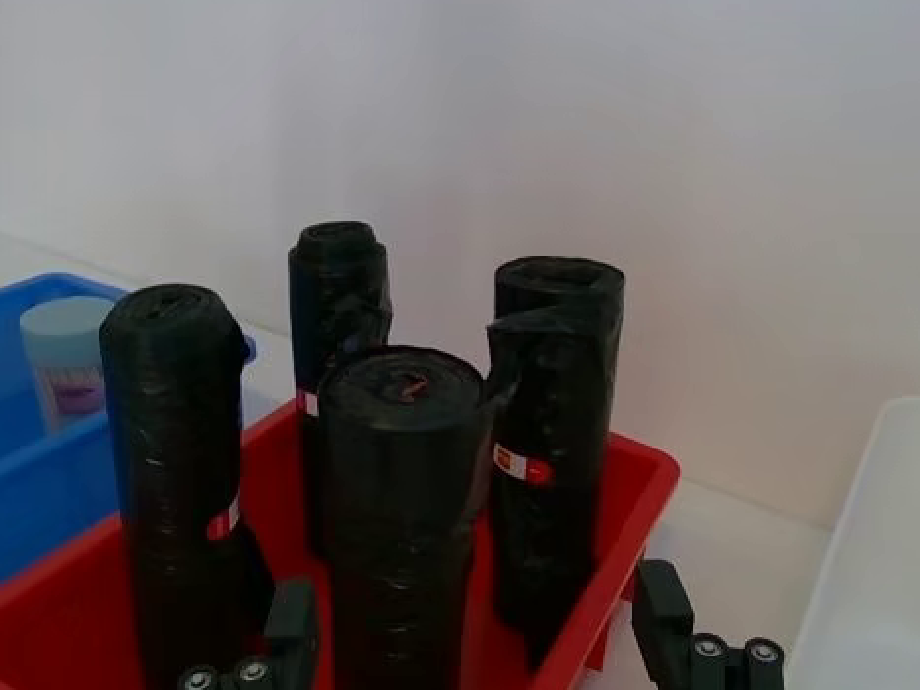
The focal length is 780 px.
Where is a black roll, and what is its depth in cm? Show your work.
Position in the image: (174, 345)
Edge pixels: (121, 507), (236, 494)
Size in the image = √((236 - 121)² + (507 - 494)²) = 116 px
Actual size ≈ 3.6 cm
Depth = focal length · actual size / size in the image = 780 · 3.6 / 116 = 24.2 cm
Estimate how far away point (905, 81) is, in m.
0.325
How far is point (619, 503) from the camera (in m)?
0.341
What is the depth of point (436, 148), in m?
0.459
